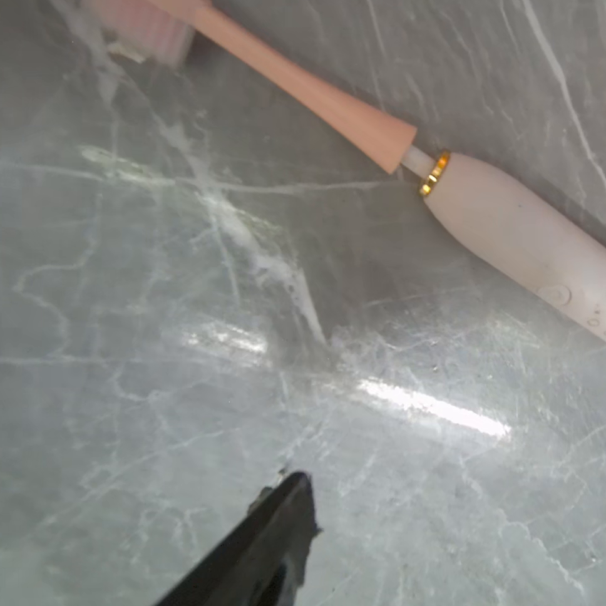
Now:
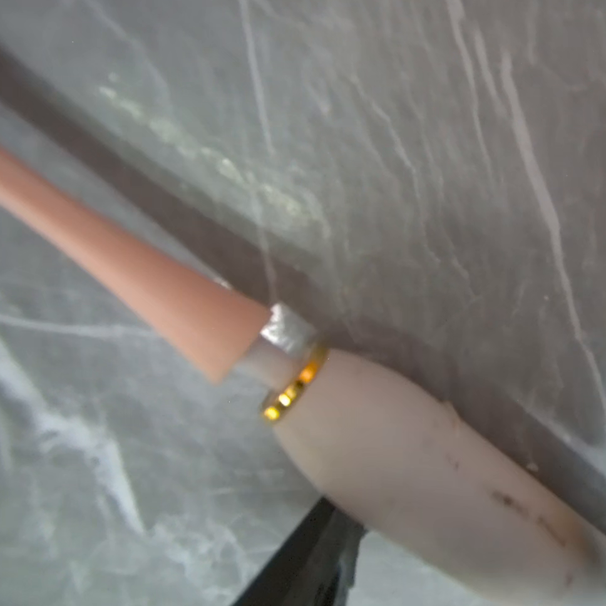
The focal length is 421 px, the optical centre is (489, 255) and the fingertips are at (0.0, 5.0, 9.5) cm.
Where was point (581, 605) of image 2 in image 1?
out of view
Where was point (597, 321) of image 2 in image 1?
[600, 143]
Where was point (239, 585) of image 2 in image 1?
[390, 377]
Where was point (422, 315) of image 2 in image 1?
[488, 151]
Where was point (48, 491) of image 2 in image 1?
[262, 315]
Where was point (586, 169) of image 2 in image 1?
[575, 36]
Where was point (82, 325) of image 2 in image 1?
[278, 186]
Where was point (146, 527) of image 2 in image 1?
[326, 338]
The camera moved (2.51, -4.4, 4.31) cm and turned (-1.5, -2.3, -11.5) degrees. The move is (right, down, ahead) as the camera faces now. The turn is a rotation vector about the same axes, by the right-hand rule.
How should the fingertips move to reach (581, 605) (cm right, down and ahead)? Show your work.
Match in image 1: out of view, so can't triangulate
Depth by eye ≈ 7.9 cm
Right of the camera ≈ 1.8 cm
Down from the camera ≈ 6.2 cm
Offset = (right, down, depth) - fingertips = (1.8, 6.2, 7.9) - (0.0, 5.0, 9.5) = (1.8, 1.2, -1.6) cm
Between the fingers? yes
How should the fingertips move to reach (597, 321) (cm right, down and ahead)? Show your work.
Match in image 1: (600, 143)
Lens distortion: small, but non-square pixels can throw off triangulation
Depth by eye ≈ 9.6 cm
Right of the camera = (x - centre x) · depth / focal length = (597 - 489) · 9.6 / 421 = 2.5 cm
Down from the camera = (y - centre y) · depth / focal length = (321 - 255) · 9.6 / 421 = 1.5 cm
Offset = (right, down, depth) - fingertips = (2.5, 1.5, 9.6) - (0.0, 5.0, 9.5) = (2.5, -3.5, 0.1) cm
Between the fingers? no
